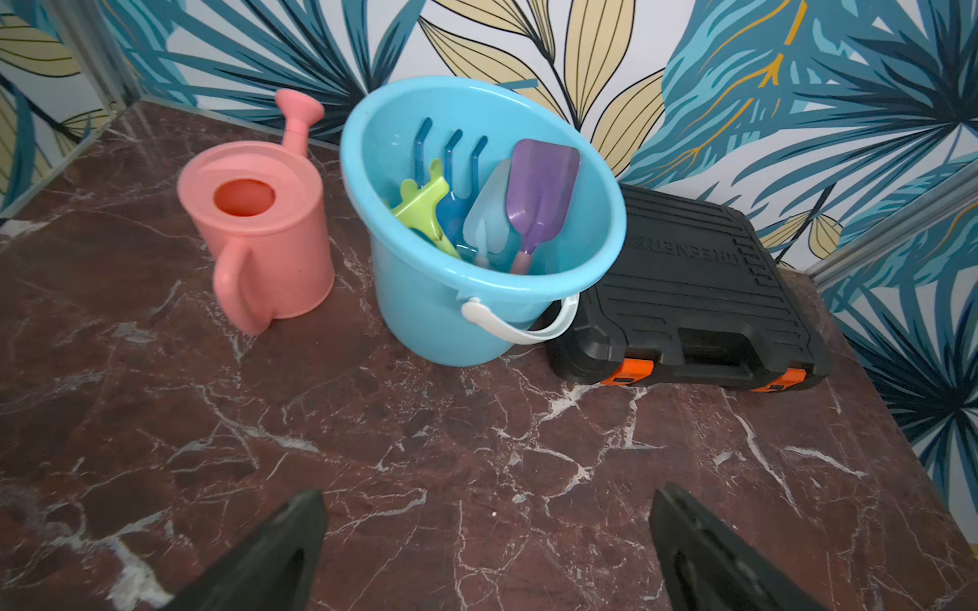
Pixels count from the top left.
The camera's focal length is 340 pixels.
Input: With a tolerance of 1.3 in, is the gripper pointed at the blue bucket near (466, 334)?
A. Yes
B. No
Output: B
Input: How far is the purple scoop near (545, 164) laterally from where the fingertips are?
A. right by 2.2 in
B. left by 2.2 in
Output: A
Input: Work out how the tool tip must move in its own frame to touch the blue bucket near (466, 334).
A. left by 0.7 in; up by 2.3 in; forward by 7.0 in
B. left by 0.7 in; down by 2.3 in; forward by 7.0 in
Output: B
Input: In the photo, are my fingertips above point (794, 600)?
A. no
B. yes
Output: B
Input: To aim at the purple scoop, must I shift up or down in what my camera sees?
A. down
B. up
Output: B
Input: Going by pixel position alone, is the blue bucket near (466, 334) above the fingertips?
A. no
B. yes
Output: B
